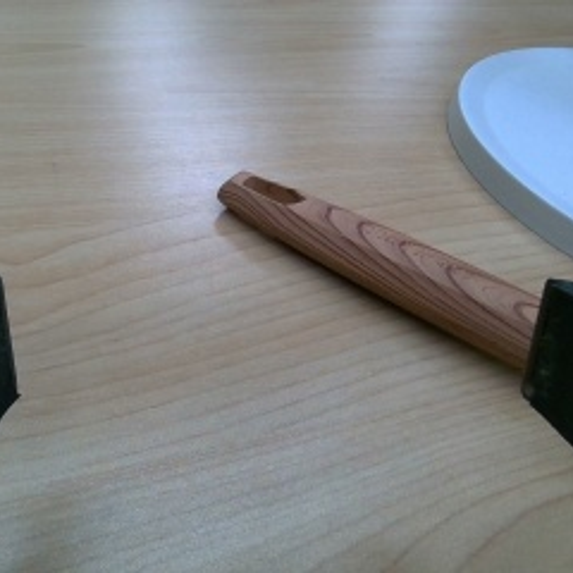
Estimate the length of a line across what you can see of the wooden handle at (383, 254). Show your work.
Real size ≈ 1.9 cm
Endpoints: (367, 287), (395, 232)
Size in pixels = √((395 − 367)² + (287 − 232)²) = 62 px
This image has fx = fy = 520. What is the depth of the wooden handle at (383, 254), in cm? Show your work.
Depth = focal length × real size ÷ size in pixels = 520 × 1.9 ÷ 62 = 15.9 cm
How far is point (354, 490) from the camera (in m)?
0.120
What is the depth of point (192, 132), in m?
0.220
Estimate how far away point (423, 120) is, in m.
0.246
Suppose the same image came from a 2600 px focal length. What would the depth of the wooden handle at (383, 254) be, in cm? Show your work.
Depth = focal length × real size ÷ size in pixels = 2600 × 1.9 ÷ 62 = 79.7 cm
